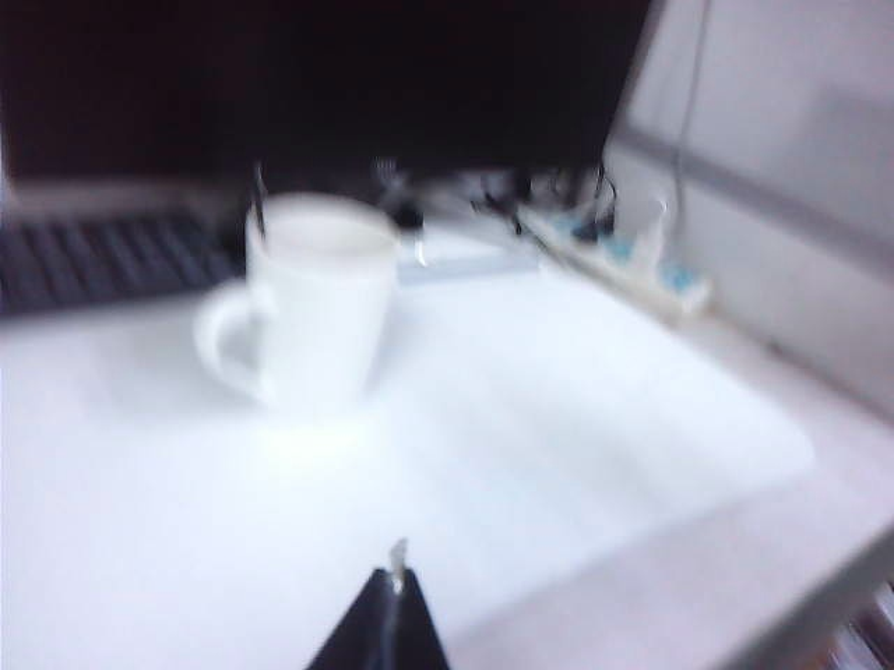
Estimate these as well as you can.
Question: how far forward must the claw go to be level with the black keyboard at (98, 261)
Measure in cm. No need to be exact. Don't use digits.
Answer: Thirty-four centimetres.

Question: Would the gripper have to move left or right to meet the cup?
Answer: Left.

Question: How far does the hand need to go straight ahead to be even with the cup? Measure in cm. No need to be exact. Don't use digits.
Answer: Twenty-four centimetres.

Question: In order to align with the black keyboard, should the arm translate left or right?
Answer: Left.

